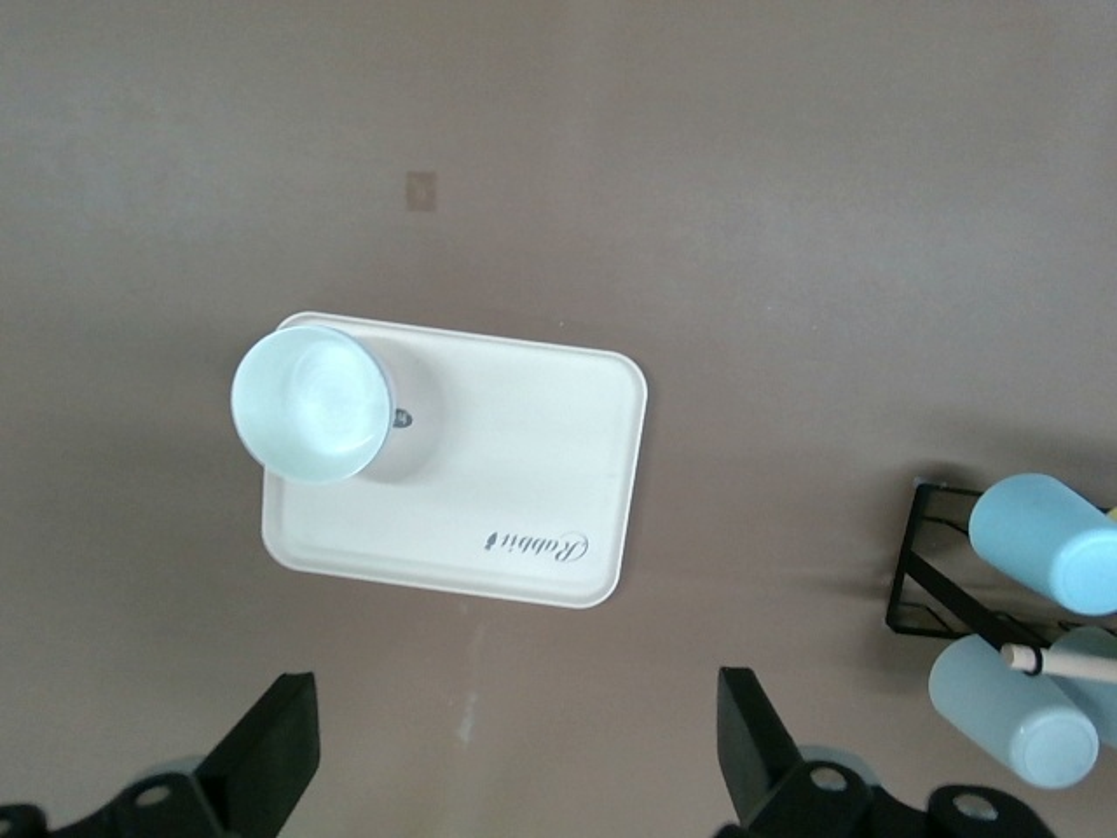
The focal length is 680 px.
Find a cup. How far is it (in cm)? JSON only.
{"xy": [316, 414], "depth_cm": 54.5}
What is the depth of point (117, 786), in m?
0.63
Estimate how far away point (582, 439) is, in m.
0.56
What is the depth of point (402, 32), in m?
0.50
